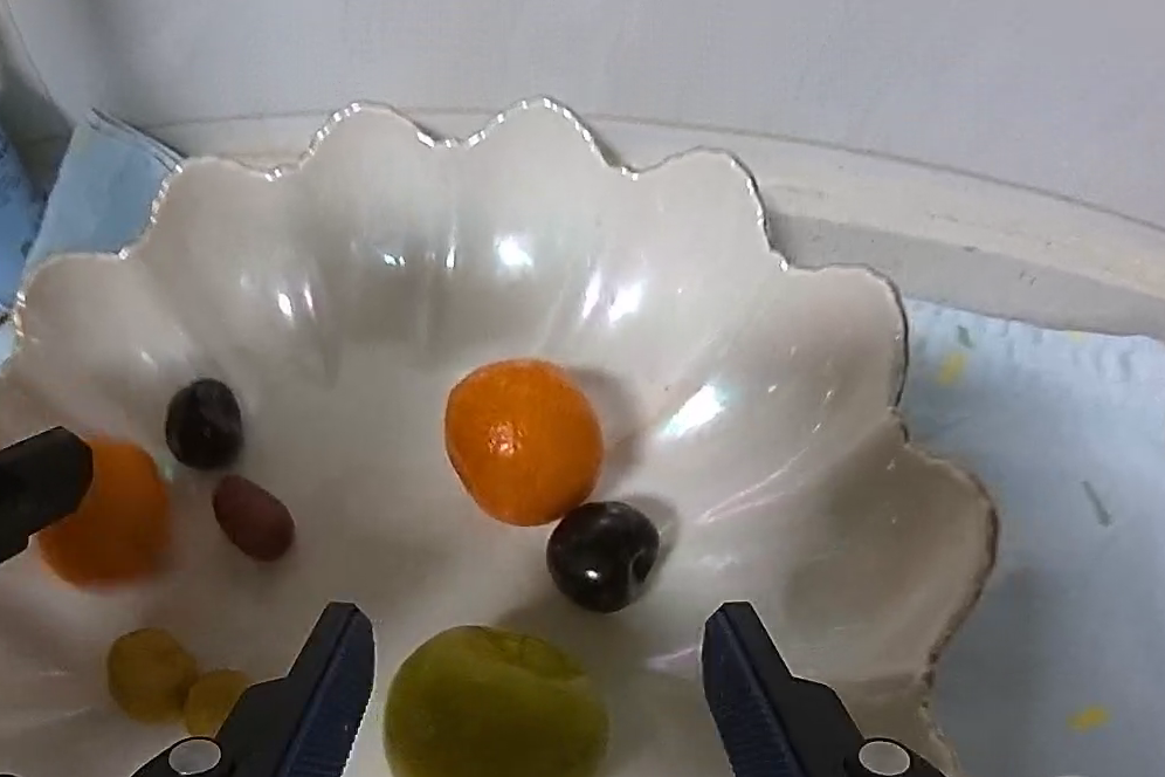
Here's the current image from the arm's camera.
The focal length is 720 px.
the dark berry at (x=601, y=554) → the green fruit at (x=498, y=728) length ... 5.9 centimeters
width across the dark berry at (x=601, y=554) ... 2.6 centimeters
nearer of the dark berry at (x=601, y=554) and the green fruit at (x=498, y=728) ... The green fruit
